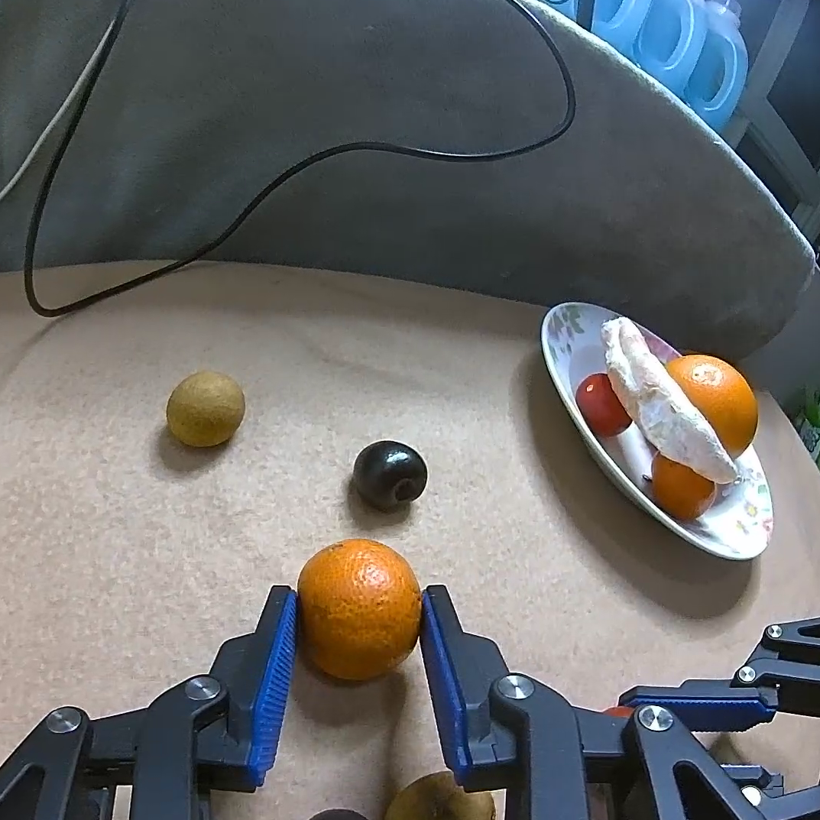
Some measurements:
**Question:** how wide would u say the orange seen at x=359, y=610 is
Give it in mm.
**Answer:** Looks like 30 millimeters.

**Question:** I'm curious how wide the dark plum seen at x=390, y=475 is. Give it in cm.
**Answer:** Around 2.4 centimeters across.

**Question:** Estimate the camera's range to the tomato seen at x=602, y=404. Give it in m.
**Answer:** Around 0.208 meters.

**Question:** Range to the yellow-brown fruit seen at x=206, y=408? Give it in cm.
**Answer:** Estimated at 14.3 centimeters.

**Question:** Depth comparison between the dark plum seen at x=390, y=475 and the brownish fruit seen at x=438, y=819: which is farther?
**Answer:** The dark plum.

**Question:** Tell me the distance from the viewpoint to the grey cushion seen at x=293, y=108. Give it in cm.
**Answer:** Somewhere near 16.3 centimeters.

